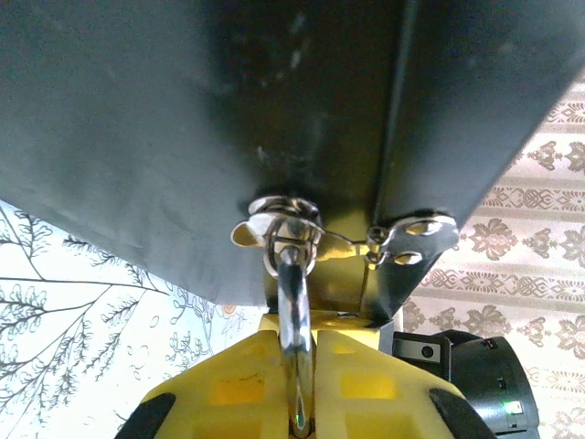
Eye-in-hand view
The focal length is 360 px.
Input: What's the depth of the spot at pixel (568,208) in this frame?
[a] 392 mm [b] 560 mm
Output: b
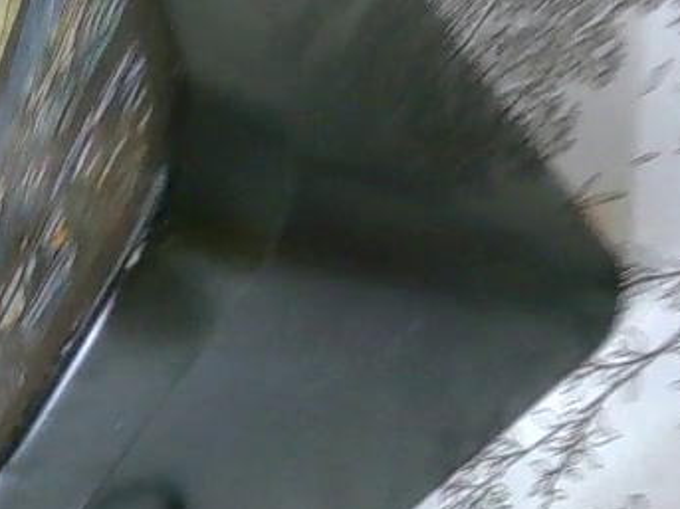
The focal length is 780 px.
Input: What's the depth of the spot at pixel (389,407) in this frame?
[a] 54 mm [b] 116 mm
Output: b
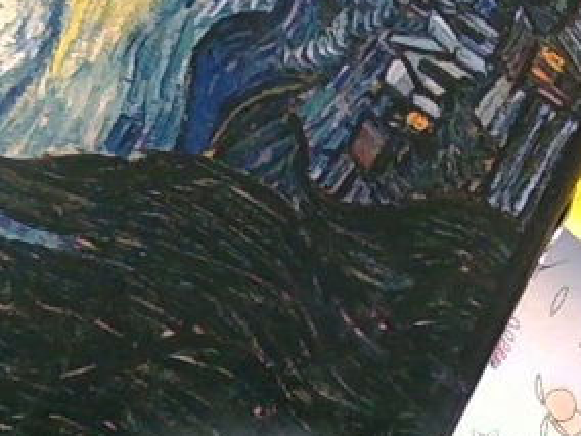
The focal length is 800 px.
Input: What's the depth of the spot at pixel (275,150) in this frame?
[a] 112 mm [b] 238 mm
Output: a
